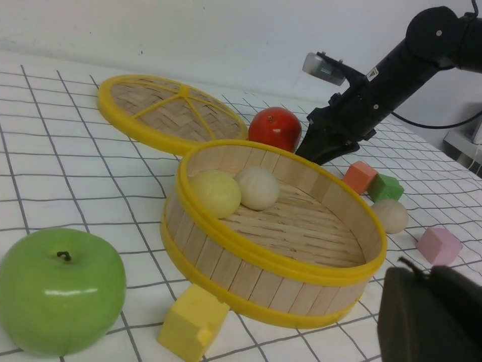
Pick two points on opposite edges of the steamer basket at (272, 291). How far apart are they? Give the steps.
True span ~ 20.3 cm
Edges: (176, 173), (362, 294)
Span in pixels = sqrt((362 - 176)**2 + (294 - 173)**2) = 222 px
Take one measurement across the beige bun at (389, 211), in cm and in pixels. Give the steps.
True span ~ 4.8 cm
Edges: (382, 199), (402, 231)
Span in pixels = sqrt((402 - 382)**2 + (231 - 199)**2) = 38 px
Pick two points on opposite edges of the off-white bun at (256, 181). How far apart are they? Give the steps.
True span ~ 4.8 cm
Edges: (253, 166), (264, 209)
Span in pixels = sqrt((264 - 253)**2 + (209 - 166)**2) = 44 px
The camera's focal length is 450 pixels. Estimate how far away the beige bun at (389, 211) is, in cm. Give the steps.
Depth = focal length * true span / span in pixels = 450 * 4.8 / 38 = 56.8 cm
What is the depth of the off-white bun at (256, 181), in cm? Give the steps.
Depth = focal length * true span / span in pixels = 450 * 4.8 / 44 = 49.1 cm
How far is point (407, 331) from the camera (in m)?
0.093
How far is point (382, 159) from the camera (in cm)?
86.3
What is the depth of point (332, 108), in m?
0.585
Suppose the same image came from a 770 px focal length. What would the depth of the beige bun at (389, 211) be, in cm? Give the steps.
Depth = focal length * true span / span in pixels = 770 * 4.8 / 38 = 97.3 cm
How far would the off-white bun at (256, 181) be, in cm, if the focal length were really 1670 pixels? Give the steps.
Depth = focal length * true span / span in pixels = 1670 * 4.8 / 44 = 182.2 cm
